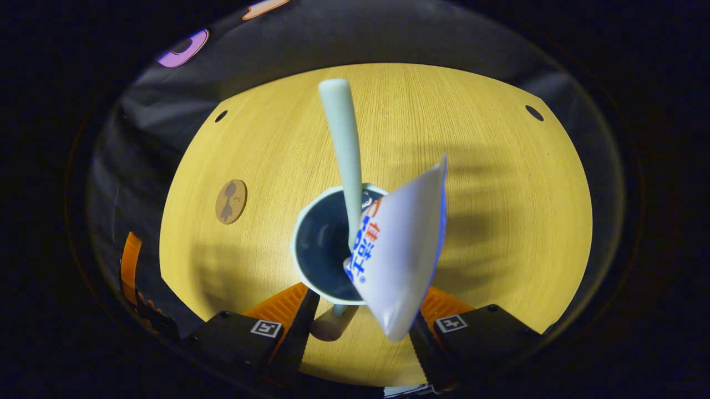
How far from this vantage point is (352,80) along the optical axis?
293mm

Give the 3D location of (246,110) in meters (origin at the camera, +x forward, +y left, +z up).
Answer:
(0.346, 0.294, 0.285)

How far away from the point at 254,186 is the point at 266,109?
23.2cm

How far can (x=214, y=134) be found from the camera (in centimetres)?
35.6

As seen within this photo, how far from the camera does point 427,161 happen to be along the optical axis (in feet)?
0.687

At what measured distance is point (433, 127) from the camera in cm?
22.2

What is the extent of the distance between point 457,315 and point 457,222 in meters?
0.139

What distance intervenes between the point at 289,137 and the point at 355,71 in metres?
0.254

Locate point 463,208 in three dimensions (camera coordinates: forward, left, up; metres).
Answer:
(0.183, -0.128, -0.006)

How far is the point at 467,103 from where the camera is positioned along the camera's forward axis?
224 mm

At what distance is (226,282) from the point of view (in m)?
0.217

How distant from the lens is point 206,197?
0.283m

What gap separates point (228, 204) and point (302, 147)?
0.568 feet

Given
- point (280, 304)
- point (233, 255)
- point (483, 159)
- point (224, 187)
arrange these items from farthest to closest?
point (224, 187), point (233, 255), point (483, 159), point (280, 304)

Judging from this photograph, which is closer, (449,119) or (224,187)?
(449,119)

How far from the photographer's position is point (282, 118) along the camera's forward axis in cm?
29.3

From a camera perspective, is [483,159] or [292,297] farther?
[483,159]

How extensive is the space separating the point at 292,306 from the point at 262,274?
155 mm

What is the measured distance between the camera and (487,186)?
0.598ft

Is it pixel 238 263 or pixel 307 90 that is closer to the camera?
pixel 238 263

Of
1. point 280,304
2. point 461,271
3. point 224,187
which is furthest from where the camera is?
point 224,187

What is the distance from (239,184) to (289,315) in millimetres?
269

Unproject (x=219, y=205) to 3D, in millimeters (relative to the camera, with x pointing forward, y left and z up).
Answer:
(260, 253, -3)
